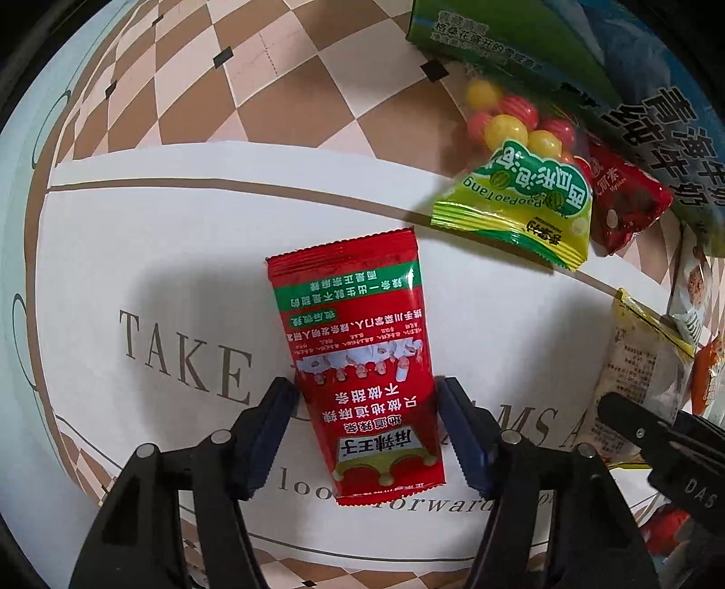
Input: Point column 517, row 346 — depth? (in m) Just the number.
Output: 0.101
Input: Point column 539, row 378 — depth? (in m) Just the number.
Output: 0.103
Input: Point column 247, row 224 — depth? (in m) Just the number.
Output: 0.094
Input: Point column 239, row 248 — depth? (in m) Just the number.
Output: 0.095
Input: Point column 534, row 365 — depth? (in m) Just the number.
Output: 0.102
Input: Point column 296, row 281 — depth? (in m) Just the number.
Output: 0.090
